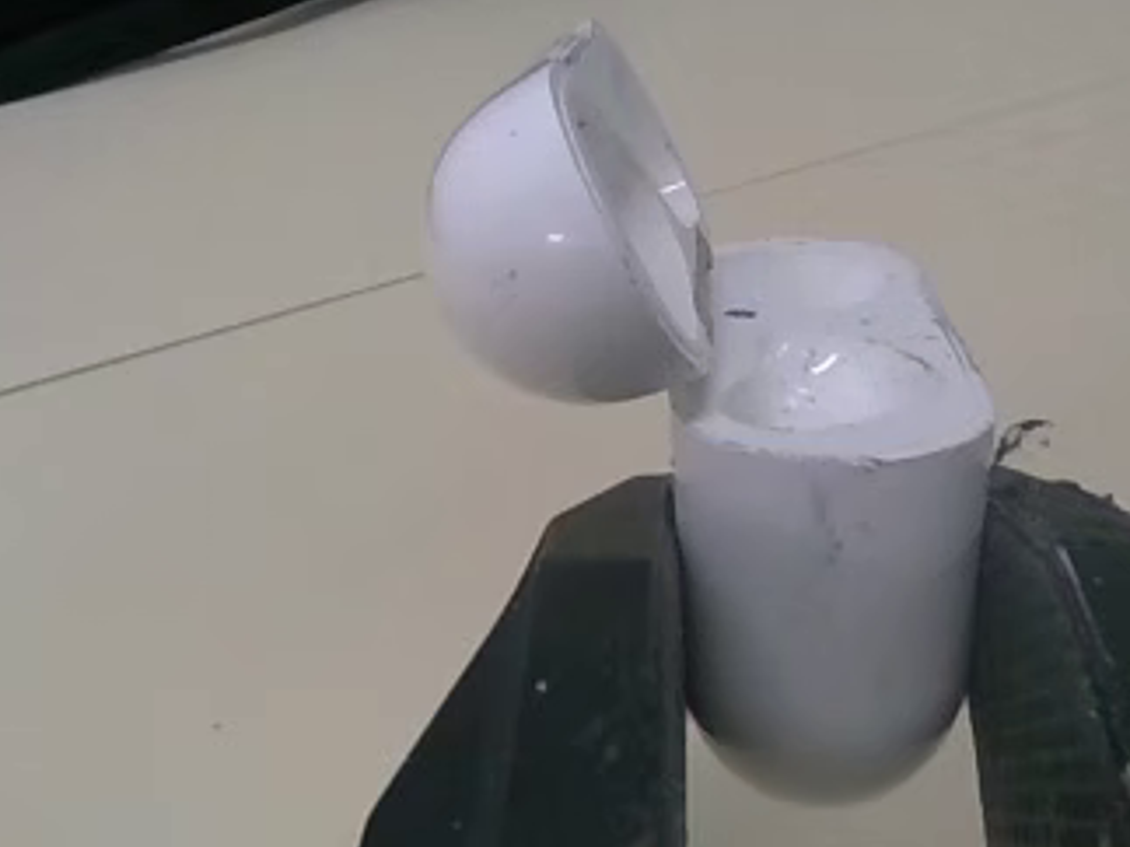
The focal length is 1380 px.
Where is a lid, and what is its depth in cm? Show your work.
Location: (568, 253)
Endpoints: (501, 97), (633, 398)
Size in pixels = √((633 - 501)² + (398 - 97)²) = 329 px
True size ≈ 2.0 cm
Distance = focal length × true size / size in pixels = 1380 × 2.0 / 329 = 8.4 cm
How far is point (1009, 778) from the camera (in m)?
0.080
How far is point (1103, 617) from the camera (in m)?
0.072
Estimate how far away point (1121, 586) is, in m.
0.075
